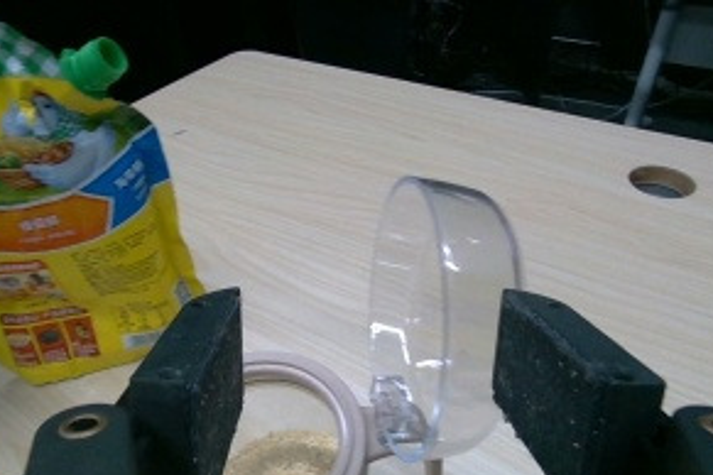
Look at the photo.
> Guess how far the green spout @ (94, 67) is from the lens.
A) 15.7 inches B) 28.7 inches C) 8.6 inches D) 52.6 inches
C) 8.6 inches
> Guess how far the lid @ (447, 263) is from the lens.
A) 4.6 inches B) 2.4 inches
A) 4.6 inches
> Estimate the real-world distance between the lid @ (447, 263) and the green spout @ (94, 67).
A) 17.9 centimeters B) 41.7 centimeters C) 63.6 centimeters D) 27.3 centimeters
A) 17.9 centimeters
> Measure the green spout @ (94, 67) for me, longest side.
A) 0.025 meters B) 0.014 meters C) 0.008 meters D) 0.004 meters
A) 0.025 meters
